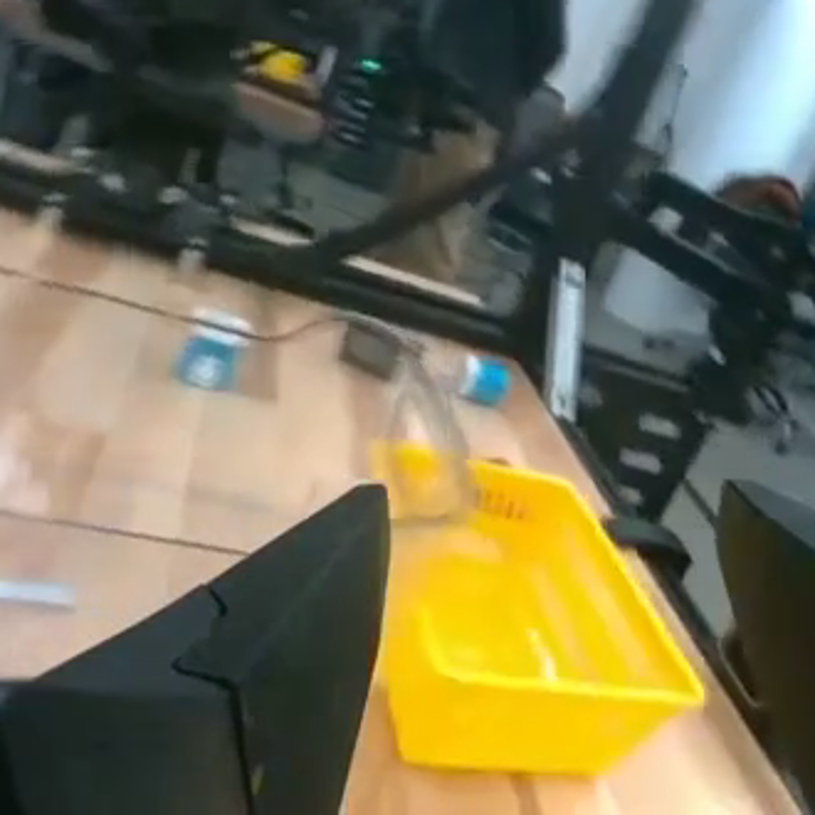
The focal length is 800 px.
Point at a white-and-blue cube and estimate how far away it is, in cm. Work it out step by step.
Position in the image: (208, 359)
Edges: (200, 387), (225, 312)
Span in pixels = √((225 − 200)² + (387 − 312)²) = 79 px
Actual span ≈ 4.9 cm
Distance from the camera = focal length × actual span ÷ span in pixels = 800 × 4.9 ÷ 79 = 49.6 cm
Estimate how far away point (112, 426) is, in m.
0.422
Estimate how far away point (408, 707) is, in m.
0.290
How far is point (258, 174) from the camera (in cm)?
216.3
